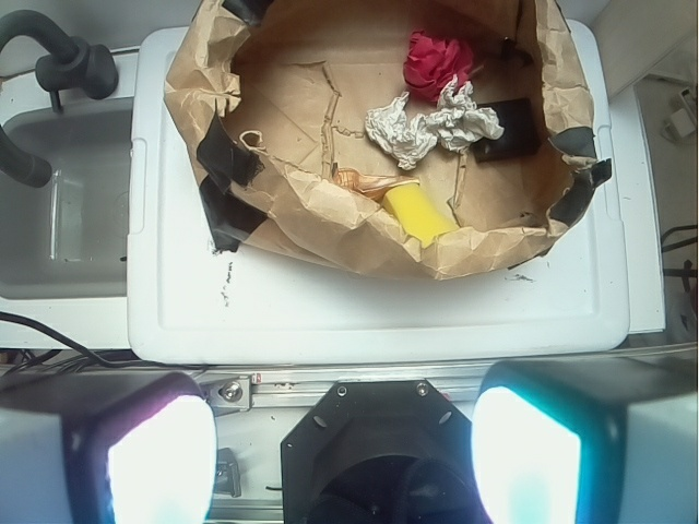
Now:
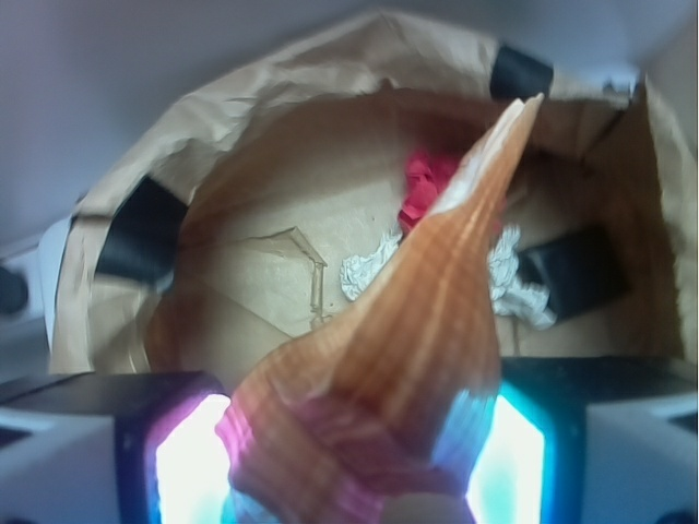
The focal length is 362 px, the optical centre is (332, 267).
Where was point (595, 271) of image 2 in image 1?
[518, 128]
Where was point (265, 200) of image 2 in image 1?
[311, 42]
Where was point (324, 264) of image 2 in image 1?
[340, 95]
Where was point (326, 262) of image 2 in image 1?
[341, 93]
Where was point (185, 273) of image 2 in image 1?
[244, 79]
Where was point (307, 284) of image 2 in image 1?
[325, 104]
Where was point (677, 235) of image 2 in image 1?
[541, 51]
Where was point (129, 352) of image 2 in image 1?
[227, 54]
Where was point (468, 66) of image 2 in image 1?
out of view
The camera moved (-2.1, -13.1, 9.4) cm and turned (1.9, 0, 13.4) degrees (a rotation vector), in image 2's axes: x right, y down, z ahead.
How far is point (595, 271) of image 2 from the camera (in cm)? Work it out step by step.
Same point in image 1: (518, 128)
Lens distortion: too large to triangulate
Depth by eye ≈ 18.1 cm
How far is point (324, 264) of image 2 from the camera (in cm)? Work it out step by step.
Same point in image 1: (340, 95)
Lens distortion: small
Without the rotation = (340, 95) rotated by (-1.9, 0, -13.4) degrees = (302, 112)
Shift in y = 112 − 264 = -152 px
Pixels from centre = 112 − 267 = -155 px
Depth = (focal length × move down − pixels from centre × move ahead) / shift = (362 × (-13.1) − (-155) × 9.4) / (-152) = (-4742.2 − (-1457)) / (-152) = -3285.2 / (-152) = 21.6 cm
